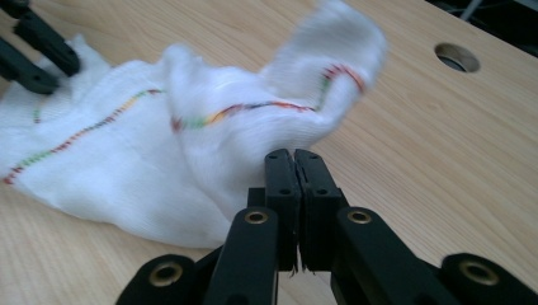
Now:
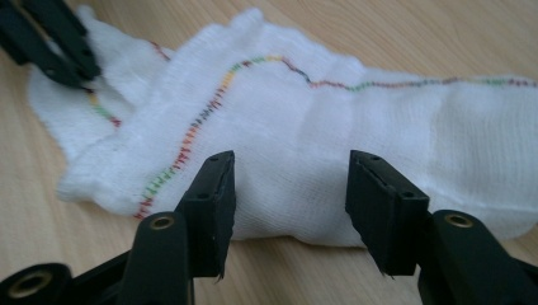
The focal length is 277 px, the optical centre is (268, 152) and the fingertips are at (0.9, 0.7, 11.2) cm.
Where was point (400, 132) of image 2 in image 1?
[185, 149]
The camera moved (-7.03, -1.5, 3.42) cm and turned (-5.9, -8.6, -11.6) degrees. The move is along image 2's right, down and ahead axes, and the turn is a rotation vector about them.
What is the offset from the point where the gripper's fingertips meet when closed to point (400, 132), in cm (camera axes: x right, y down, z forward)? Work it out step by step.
Same point in image 1: (185, 149)
Lens distortion: small
Corrected for the turn = (185, 149) rotated by (5.9, 8.6, 11.6) degrees = (233, 109)
Disparity in x = 233 - 400 = -167 px
Pixels from centre = 233 - 268 = -35 px
Depth = (focal length · move right - pixels from centre · move ahead) / disparity = (277 · (-7.03) - (-35) · 3.42) / (-167) = (-1947.31 - (-119.7)) / (-167) = -1827.61 / (-167) = 10.9 cm
Right of the camera = (x - centre x) · depth / focal length = (400 - 268) · 10.9 / 277 = 5.2 cm
Down from the camera = (y - centre y) · depth / focal length = (132 - 152) · 10.9 / 277 = -0.8 cm
Offset = (right, down, depth) - fingertips = (5.2, -0.8, 10.9) - (0.9, 0.7, 11.2) = (4.3, -1.5, -0.3) cm
Is that point where the fingertips would close? maybe
